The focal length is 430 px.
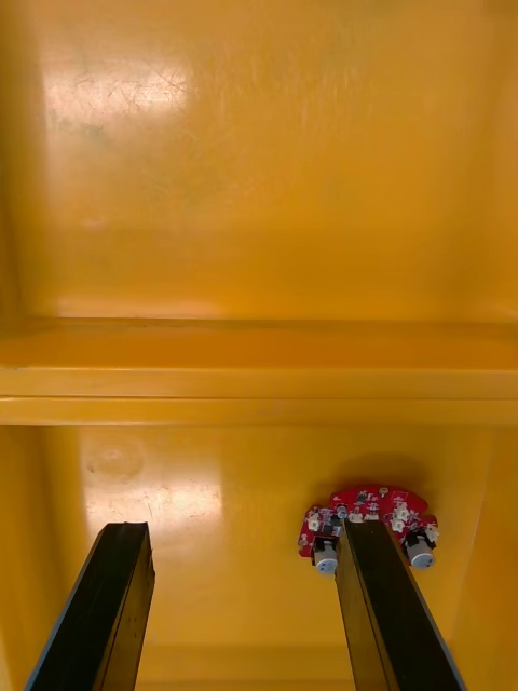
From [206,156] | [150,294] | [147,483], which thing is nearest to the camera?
[206,156]

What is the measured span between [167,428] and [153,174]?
15.3 centimetres

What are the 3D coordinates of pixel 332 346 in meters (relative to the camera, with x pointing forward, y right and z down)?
(0.221, 0.044, 0.006)

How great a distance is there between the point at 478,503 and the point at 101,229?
1.002 ft

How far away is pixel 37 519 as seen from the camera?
0.277 m

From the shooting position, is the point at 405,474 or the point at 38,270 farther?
the point at 405,474

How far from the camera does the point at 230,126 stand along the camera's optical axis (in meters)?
0.221

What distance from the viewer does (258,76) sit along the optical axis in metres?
0.214

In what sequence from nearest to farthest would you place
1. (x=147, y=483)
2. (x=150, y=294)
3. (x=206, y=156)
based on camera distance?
(x=206, y=156)
(x=150, y=294)
(x=147, y=483)

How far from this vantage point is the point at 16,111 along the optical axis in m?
0.217

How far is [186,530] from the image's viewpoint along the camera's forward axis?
0.296 metres

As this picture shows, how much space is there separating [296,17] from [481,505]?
321 mm

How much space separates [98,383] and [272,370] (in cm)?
7.9

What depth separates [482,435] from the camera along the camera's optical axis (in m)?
0.277

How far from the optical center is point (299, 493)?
0.288 m

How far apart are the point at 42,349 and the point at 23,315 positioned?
53 millimetres

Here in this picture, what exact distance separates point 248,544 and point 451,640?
18.9 cm

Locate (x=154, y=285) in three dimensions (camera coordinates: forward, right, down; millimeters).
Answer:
(245, -54, -29)

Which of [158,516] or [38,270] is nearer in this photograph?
[38,270]

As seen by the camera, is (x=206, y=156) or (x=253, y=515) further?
(x=253, y=515)

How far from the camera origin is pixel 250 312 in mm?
251

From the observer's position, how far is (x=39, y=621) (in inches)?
11.32

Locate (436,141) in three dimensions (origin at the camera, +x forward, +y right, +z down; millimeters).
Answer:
(225, 101, -103)
